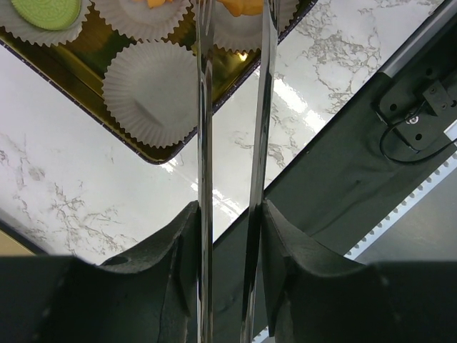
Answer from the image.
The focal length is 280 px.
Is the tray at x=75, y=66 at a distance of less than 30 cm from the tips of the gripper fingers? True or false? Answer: True.
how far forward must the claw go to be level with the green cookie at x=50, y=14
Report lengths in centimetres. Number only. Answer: 13.0
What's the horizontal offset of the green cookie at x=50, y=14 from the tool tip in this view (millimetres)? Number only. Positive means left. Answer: 126
